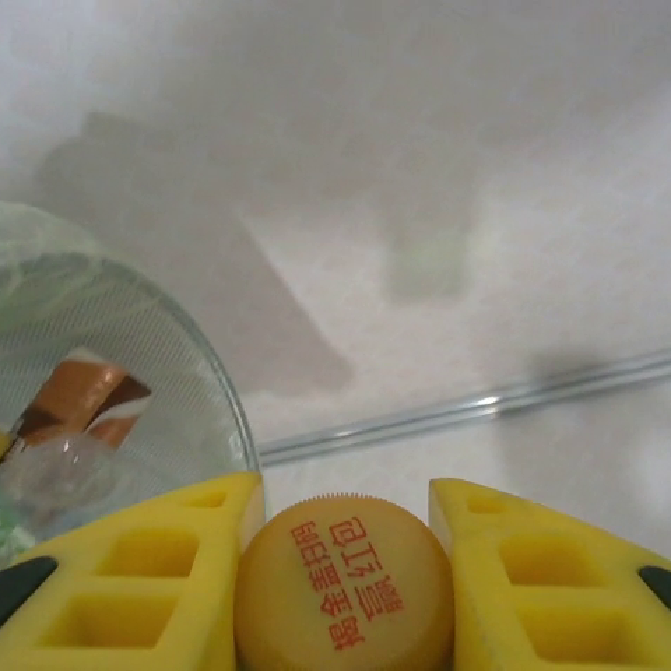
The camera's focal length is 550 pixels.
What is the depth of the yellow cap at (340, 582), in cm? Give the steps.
True size: about 2.5 cm
Endpoints: (238, 582), (450, 582)
Size in the image = 450 - 238 = 212 px
Depth = focal length * true size / size in the image = 550 * 2.5 / 212 = 6.5 cm
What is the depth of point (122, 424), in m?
0.33
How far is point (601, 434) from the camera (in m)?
0.76
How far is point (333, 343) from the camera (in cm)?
68.2
